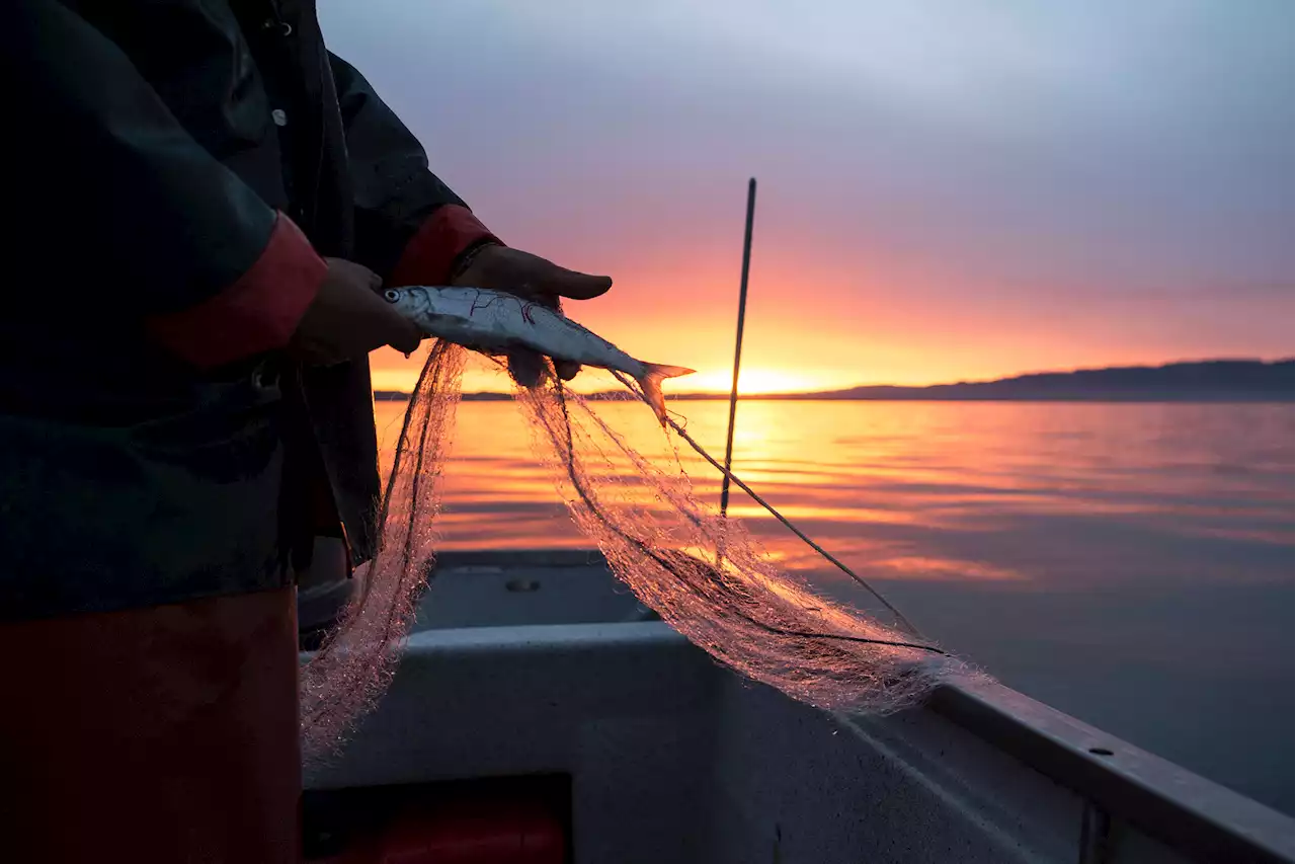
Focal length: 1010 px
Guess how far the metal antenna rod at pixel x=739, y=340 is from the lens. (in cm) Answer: ~246.9 centimetres.
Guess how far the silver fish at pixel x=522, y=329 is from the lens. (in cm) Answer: ~119.9 centimetres.
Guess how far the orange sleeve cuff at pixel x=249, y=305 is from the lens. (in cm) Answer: ~90.6 centimetres.
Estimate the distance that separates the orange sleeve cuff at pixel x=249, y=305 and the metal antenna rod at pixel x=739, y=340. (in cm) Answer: ~167.1 centimetres.
